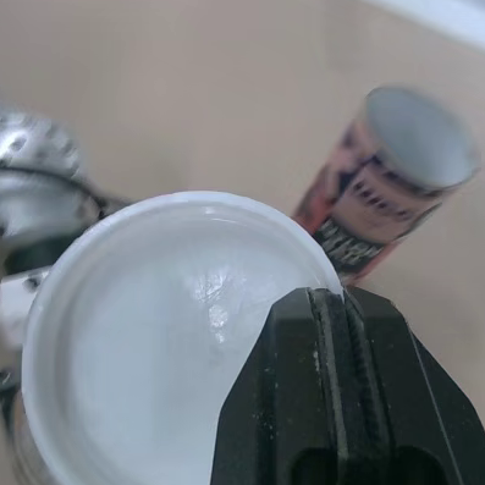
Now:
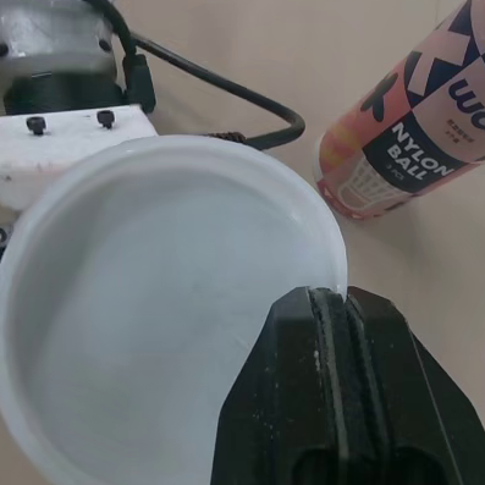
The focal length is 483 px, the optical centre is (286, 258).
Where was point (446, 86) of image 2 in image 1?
[350, 187]
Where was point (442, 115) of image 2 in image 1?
[355, 210]
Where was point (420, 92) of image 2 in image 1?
[335, 195]
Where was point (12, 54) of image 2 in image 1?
[8, 233]
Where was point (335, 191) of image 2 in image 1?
hidden
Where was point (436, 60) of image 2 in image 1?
[339, 171]
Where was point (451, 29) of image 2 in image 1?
[344, 147]
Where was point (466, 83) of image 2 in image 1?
[363, 184]
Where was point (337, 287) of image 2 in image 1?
on the gripper
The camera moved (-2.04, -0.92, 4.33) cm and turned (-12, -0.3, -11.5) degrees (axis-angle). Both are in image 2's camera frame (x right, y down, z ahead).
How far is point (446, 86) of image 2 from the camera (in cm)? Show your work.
In image 1: (350, 187)
Lens distortion: small
With the camera's turn undone = (350, 187) rotated by (12, 0.3, 11.5) degrees = (380, 95)
Disparity in x = 380 - 446 = -66 px
Pixels from centre = 380 - 286 = 94 px
Depth = (focal length · move right - pixels from centre · move ahead) / disparity = (483 · (-2.04) - 94 · 4.33) / (-66) = (-985.32 - 407.02) / (-66) = -1392.34 / (-66) = 21.1 cm
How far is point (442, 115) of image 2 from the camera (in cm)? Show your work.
In image 1: (355, 210)
Lens distortion: small
With the camera's turn undone = (355, 210) rotated by (12, 0.3, 11.5) degrees = (379, 121)
Disparity in x = 379 - 442 = -63 px
Pixels from centre = 379 - 286 = 93 px
Depth = (focal length · move right - pixels from centre · move ahead) / disparity = (483 · (-2.04) - 93 · 4.33) / (-63) = (-985.32 - 402.69) / (-63) = -1388.01 / (-63) = 22.0 cm
